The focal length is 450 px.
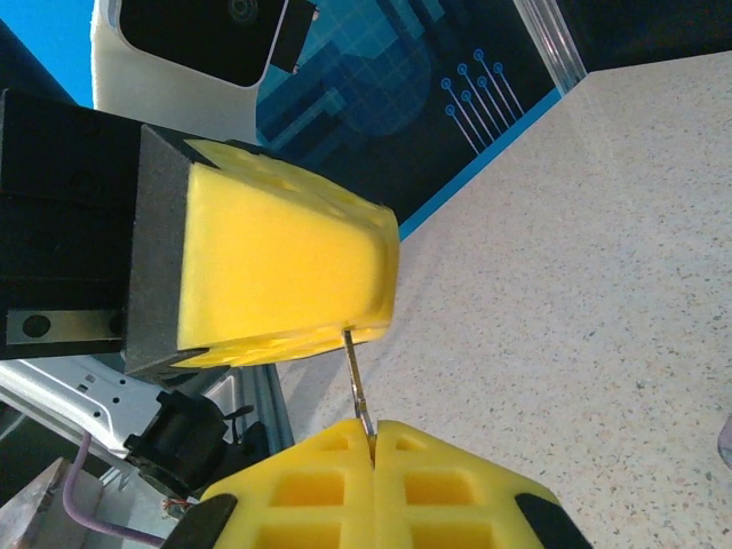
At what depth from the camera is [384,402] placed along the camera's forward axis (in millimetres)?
478

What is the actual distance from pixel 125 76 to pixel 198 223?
2.94 inches

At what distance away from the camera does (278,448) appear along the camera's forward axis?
535 mm

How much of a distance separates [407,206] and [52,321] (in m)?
0.722

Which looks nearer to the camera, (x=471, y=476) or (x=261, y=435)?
(x=471, y=476)

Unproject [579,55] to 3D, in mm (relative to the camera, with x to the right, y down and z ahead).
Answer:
(368, -389, 770)

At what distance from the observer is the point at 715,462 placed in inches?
10.14

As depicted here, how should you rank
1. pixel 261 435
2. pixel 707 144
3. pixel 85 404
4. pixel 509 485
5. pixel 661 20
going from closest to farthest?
pixel 509 485, pixel 85 404, pixel 707 144, pixel 261 435, pixel 661 20

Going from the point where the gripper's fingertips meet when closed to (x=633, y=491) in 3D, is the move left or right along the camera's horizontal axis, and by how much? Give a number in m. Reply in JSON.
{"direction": "right", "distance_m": 0.162}

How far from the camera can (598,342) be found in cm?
36.3

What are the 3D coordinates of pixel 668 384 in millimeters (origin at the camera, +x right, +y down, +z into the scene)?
(207, 73, 304)

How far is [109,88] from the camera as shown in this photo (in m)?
0.125

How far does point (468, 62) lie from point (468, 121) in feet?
0.317

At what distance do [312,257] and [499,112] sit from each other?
0.821m

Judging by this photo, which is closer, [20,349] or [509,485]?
[509,485]

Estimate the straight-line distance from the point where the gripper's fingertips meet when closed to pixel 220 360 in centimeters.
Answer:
3.8

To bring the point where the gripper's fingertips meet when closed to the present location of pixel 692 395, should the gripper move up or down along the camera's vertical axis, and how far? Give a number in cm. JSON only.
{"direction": "down", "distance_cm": 4.2}

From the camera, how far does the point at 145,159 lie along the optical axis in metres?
0.100

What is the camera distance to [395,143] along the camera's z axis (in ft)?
2.513

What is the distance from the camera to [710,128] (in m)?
0.461

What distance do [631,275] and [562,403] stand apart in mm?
137

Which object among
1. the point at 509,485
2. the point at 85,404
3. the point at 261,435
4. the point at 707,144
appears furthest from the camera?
the point at 261,435

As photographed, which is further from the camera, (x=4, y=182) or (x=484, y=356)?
(x=484, y=356)

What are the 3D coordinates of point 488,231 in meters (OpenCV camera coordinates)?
(0.159, -0.062, 0.589)

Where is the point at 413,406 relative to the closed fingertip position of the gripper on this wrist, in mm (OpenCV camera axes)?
(44, 92, 352)

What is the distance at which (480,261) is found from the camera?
0.552 meters

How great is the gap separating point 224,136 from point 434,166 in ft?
2.269
